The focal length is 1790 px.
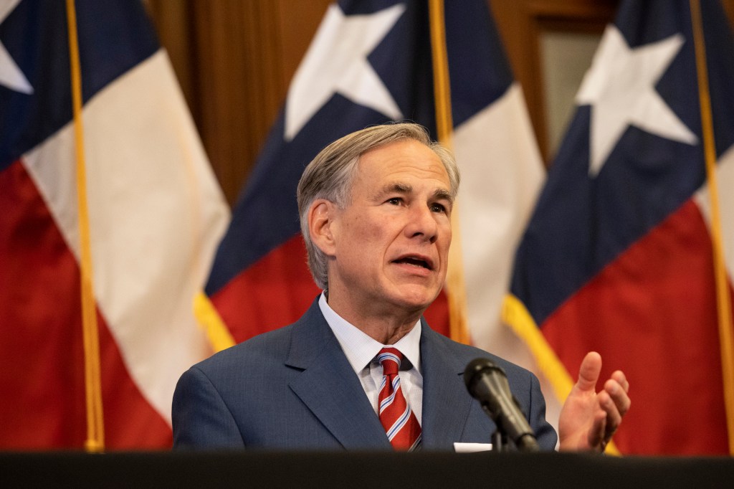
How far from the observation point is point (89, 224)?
18.5 ft

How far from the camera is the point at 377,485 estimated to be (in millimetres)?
1881

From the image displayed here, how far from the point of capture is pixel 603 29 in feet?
26.8

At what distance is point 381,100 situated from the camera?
630 cm

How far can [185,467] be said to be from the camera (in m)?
1.84

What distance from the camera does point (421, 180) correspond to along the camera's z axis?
421cm

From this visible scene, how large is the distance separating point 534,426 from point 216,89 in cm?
302

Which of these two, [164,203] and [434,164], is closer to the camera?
[434,164]

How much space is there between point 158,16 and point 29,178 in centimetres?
132

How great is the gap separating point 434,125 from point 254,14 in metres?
0.83

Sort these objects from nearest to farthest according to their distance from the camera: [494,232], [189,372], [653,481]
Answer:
[653,481], [189,372], [494,232]

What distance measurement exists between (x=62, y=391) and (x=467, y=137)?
1861 millimetres

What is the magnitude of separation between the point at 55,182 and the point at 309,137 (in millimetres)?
917

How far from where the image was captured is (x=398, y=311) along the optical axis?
4.06m

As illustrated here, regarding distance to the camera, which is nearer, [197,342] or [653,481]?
[653,481]

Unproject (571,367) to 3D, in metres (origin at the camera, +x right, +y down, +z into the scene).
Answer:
(0.73, 0.44, 6.37)

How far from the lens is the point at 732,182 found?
6.86 metres

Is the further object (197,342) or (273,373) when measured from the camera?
(197,342)

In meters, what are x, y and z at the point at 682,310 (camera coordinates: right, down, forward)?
(1.18, 0.25, 6.71)

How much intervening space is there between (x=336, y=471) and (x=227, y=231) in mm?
4053

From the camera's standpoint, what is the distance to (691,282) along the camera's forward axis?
22.2 feet

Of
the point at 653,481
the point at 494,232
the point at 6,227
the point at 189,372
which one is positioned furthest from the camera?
the point at 494,232

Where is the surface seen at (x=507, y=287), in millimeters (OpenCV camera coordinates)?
(514, 158, 6535)
